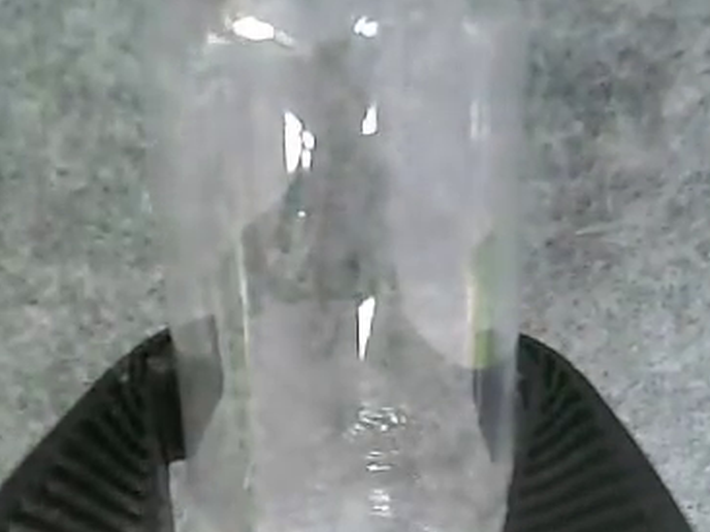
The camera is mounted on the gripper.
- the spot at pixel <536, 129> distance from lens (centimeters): 12.8
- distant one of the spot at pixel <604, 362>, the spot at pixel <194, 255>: spot at pixel <604, 362>
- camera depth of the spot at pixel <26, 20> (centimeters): 11.7
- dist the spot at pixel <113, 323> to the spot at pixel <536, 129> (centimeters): 7.0
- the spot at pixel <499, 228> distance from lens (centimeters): 13.0
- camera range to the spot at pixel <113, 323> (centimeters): 13.4
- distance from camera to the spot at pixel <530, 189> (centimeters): 13.1
